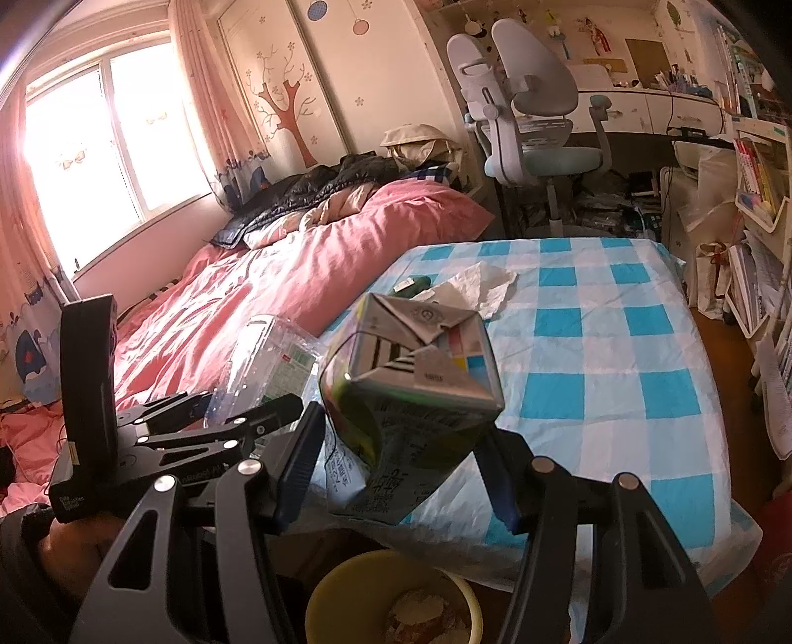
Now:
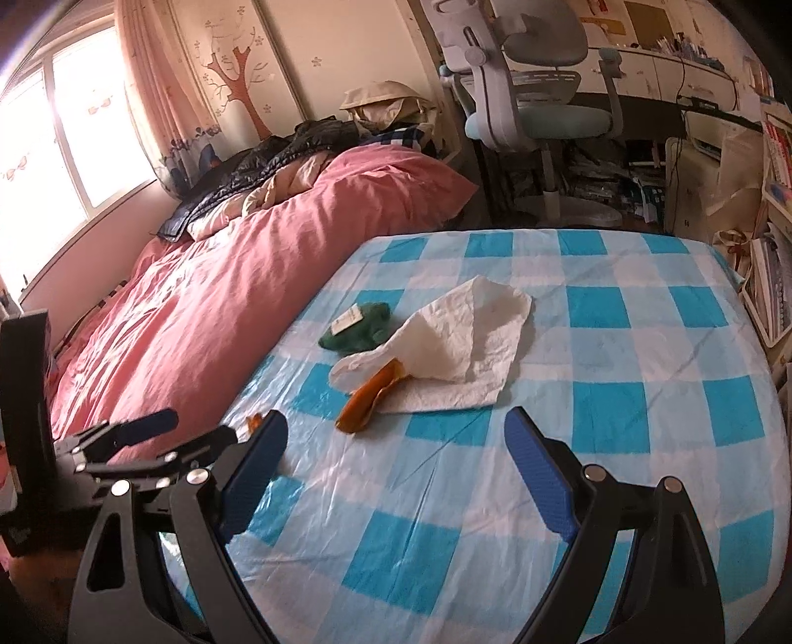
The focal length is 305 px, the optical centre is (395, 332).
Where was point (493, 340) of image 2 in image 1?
[492, 293]
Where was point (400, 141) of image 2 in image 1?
[432, 178]
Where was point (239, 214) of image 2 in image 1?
[296, 229]
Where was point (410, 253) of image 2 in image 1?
[442, 254]
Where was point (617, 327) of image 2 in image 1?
[568, 286]
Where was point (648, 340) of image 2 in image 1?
[587, 289]
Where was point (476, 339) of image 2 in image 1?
[482, 292]
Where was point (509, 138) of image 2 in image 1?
[516, 176]
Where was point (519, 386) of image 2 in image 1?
[505, 311]
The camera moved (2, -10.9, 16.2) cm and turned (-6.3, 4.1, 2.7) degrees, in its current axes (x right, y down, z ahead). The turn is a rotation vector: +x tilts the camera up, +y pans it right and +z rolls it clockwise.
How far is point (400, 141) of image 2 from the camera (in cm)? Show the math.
Same point in image 1: (432, 178)
Lens distortion: too large to triangulate
Depth by eye ≈ 67.0 cm
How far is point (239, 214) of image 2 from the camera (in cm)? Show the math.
Same point in image 1: (296, 229)
Lens distortion: too large to triangulate
Depth by eye ≈ 76.9 cm
